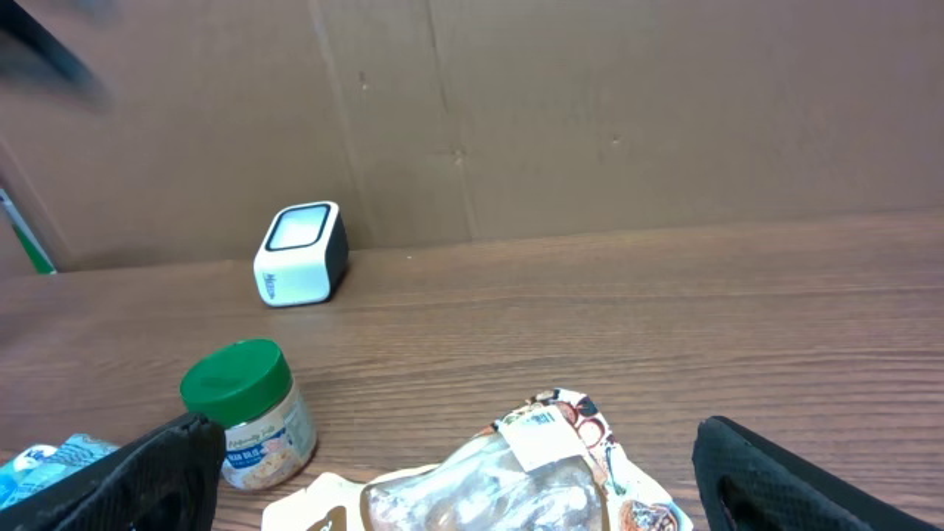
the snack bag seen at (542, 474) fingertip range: 19 centimetres
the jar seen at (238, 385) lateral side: left
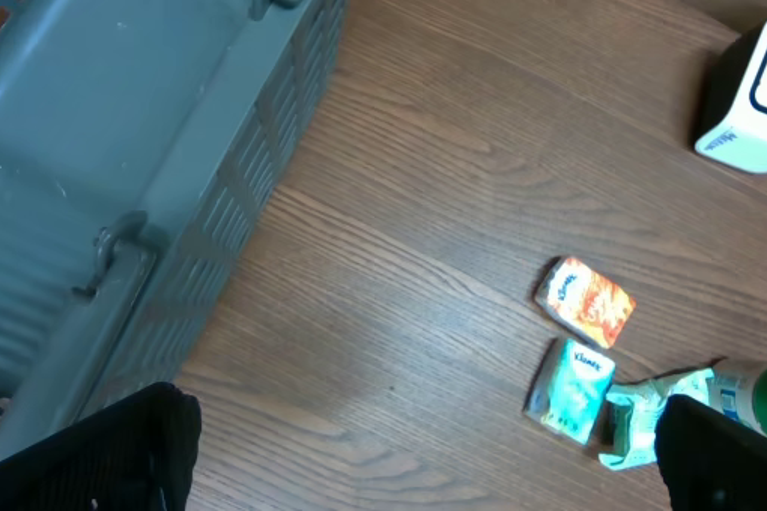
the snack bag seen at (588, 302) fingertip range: 36 centimetres
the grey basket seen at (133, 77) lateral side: left
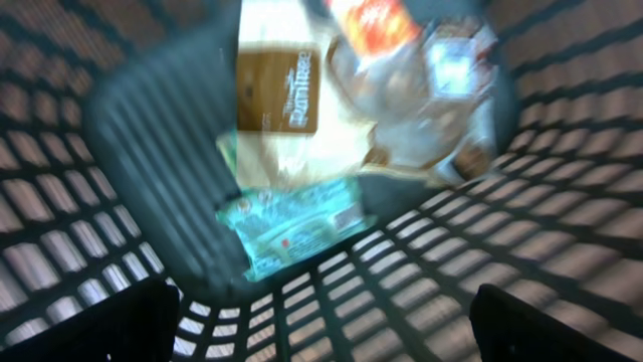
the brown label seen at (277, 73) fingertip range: 20 centimetres
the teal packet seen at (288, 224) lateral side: left
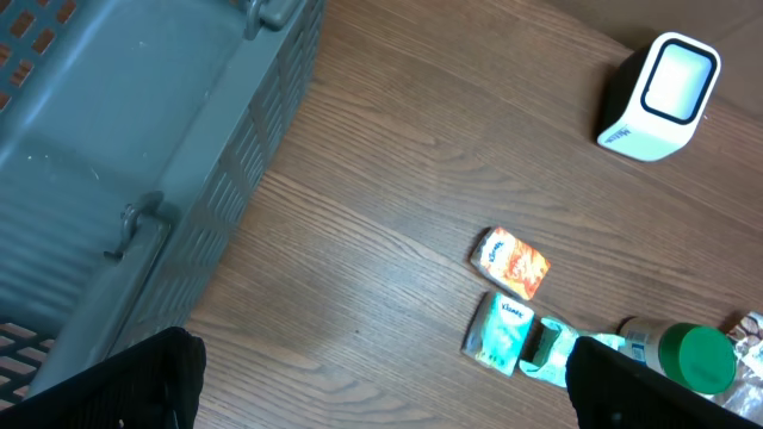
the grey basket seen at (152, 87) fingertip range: 41 centimetres
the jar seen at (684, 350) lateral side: right
